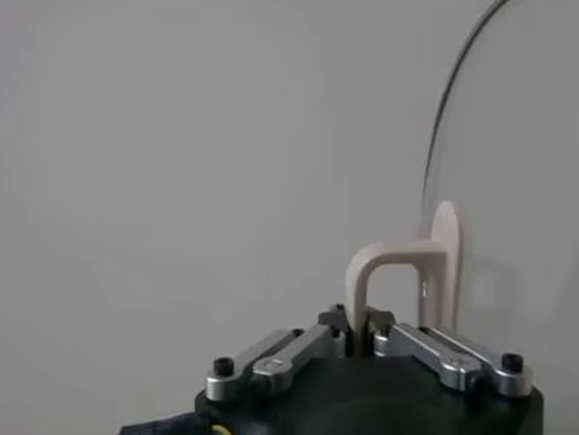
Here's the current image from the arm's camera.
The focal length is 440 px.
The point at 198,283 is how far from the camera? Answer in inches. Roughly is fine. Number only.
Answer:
27
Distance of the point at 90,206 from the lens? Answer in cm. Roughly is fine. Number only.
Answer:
70
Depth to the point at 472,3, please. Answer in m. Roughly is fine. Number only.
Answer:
0.49
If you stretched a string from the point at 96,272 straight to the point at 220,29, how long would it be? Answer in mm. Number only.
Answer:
426
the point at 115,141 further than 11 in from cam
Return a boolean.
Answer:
True
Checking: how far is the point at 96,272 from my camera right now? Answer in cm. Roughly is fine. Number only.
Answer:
73
